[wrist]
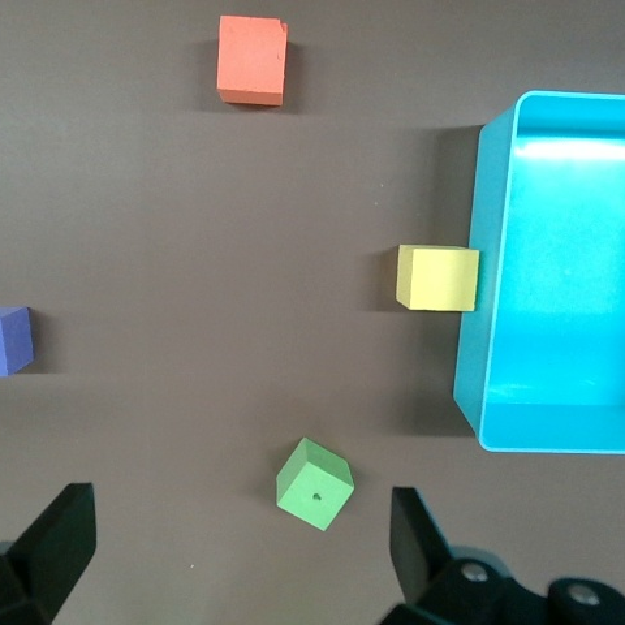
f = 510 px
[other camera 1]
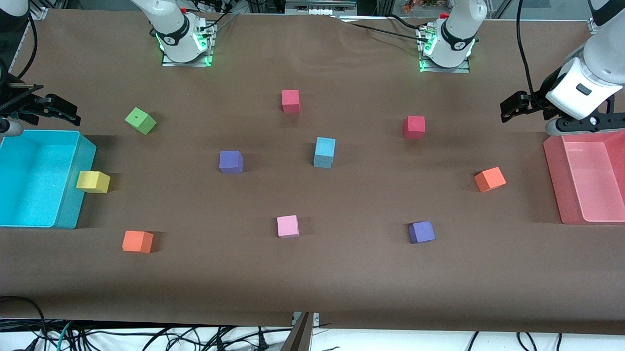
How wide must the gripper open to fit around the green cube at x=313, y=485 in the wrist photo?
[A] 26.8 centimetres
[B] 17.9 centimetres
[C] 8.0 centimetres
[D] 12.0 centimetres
C
